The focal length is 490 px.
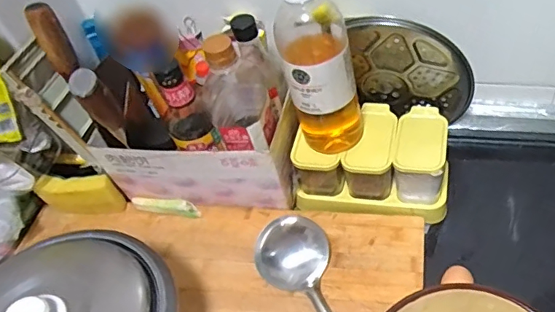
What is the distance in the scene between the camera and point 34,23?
579 mm

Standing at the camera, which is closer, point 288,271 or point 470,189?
point 288,271

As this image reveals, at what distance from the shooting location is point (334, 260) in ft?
2.03

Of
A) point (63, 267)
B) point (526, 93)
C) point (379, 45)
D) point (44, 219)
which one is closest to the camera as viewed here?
point (63, 267)

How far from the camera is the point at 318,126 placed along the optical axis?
0.63 meters

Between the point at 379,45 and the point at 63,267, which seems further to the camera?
the point at 379,45

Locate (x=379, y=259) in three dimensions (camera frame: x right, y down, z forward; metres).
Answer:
(0.132, 0.132, 0.609)

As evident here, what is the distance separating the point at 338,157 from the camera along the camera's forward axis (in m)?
0.63

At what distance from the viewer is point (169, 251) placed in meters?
0.67

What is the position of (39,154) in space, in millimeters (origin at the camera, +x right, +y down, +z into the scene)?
(-293, -2, 692)

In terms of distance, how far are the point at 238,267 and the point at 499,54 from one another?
489 mm

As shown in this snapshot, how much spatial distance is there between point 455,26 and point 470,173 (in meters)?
0.23

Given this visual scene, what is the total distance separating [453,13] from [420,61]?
0.15m

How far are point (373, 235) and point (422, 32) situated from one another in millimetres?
268

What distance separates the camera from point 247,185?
2.156 feet

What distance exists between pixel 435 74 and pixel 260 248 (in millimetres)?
316

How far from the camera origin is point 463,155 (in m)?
0.72

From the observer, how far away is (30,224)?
2.420 feet

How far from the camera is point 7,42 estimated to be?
0.61 meters

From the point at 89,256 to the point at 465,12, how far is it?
23.22 inches

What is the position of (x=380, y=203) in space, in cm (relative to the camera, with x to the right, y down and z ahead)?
(14.4, 6.5, 65.9)

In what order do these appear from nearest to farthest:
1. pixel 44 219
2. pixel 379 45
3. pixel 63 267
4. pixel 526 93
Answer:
pixel 63 267 → pixel 379 45 → pixel 526 93 → pixel 44 219
